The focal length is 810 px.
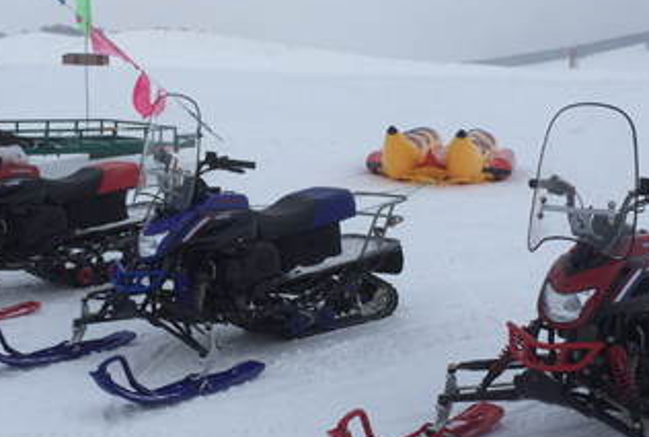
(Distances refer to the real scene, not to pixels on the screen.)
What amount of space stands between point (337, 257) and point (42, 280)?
289 cm

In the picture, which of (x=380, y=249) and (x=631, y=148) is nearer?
(x=631, y=148)

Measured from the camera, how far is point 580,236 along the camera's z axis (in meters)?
3.74

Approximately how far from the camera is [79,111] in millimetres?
17671

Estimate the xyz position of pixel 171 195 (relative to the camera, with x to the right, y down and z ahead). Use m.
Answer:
(-0.98, -0.14, 5.10)

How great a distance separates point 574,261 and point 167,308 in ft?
7.94

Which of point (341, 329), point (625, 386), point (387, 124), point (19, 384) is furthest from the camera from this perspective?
point (387, 124)

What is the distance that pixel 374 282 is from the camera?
5.96m

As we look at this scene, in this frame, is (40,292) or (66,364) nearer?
(66,364)

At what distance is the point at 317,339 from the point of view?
5.46m

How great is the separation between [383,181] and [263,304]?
6362 mm

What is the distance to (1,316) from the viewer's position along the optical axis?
593cm

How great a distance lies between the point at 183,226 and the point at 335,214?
1226 millimetres

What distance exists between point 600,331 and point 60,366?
314 centimetres

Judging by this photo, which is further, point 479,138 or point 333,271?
point 479,138

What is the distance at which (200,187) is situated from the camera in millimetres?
5101

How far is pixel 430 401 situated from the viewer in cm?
445

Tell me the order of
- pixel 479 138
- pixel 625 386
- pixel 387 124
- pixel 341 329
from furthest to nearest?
pixel 387 124, pixel 479 138, pixel 341 329, pixel 625 386

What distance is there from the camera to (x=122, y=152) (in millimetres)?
12429

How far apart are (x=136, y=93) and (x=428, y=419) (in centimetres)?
849

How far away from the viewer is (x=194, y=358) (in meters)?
5.16

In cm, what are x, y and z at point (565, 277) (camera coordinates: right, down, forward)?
(106, 26, 363)

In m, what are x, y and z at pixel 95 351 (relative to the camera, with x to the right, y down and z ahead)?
(-1.47, 0.86, 5.18)
